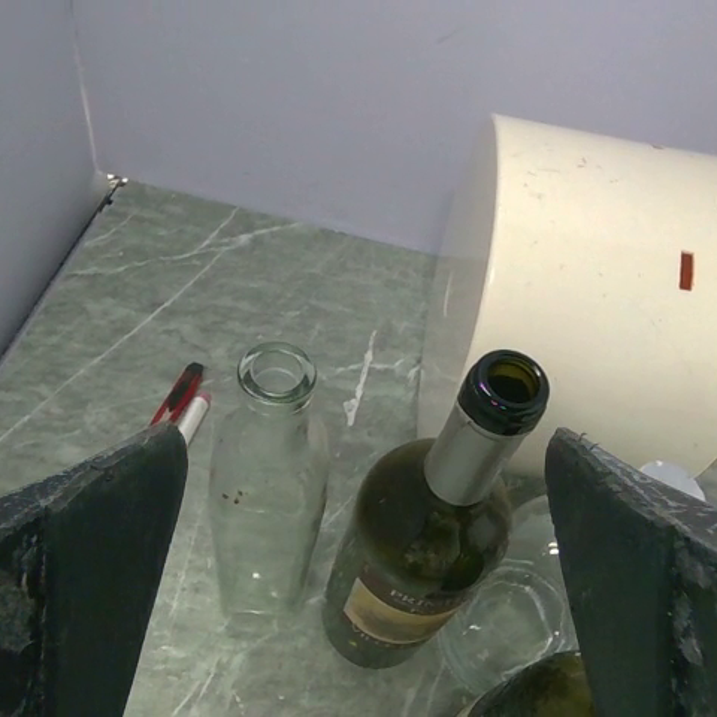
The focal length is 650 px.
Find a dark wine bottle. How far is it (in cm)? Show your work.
Position in the image: (429, 529)
Edge pixels: (361, 482), (506, 532)
Apparent size = √((506 − 361)² + (532 − 482)²) = 153 px
True size ≈ 7.0 cm
Depth = focal length × true size ÷ apparent size = 650 × 7.0 ÷ 153 = 29.7 cm
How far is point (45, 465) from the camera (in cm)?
46.5
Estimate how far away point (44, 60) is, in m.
0.523
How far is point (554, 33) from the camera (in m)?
0.497
